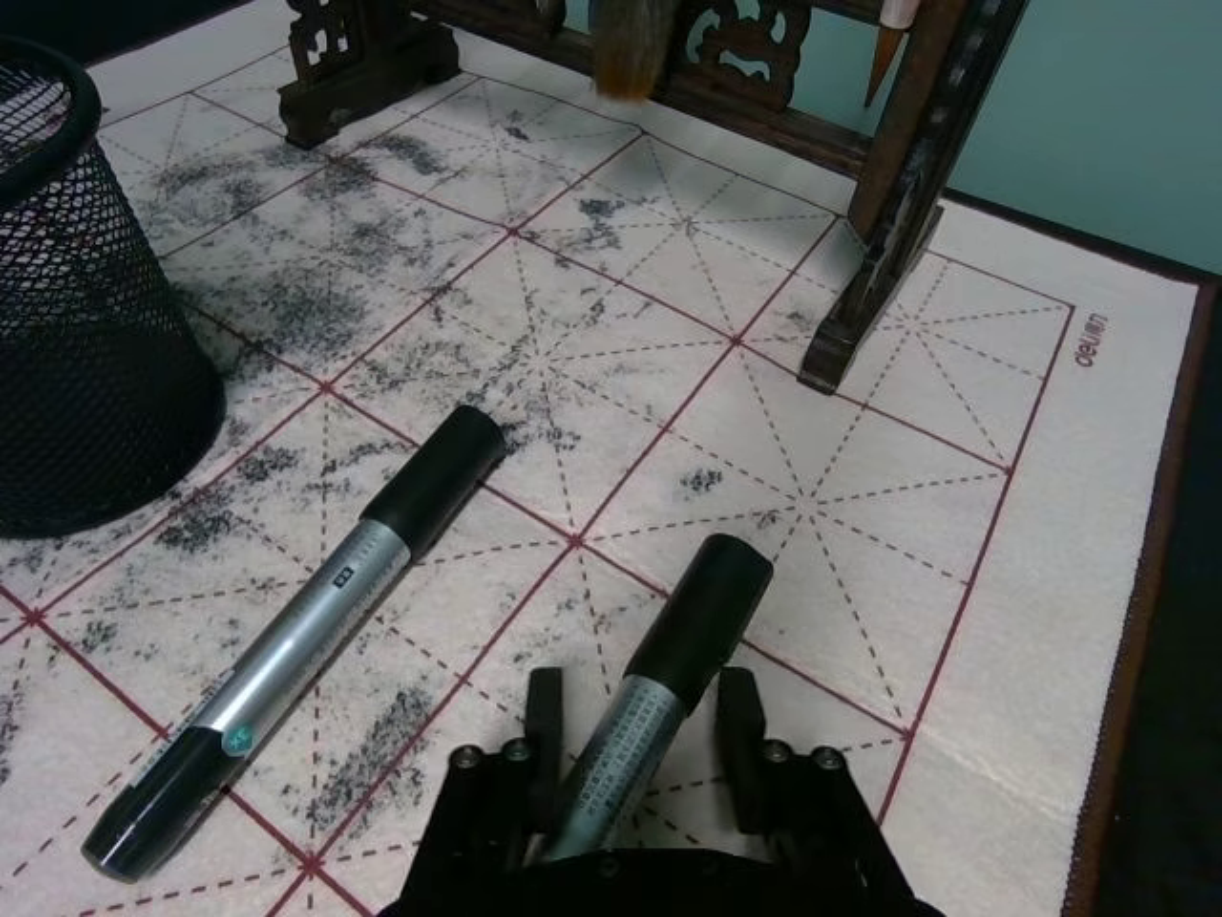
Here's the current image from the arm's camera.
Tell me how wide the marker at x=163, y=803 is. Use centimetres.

Best guess: 1.6 centimetres.

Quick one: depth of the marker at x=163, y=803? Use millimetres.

I'd estimate 154 millimetres.

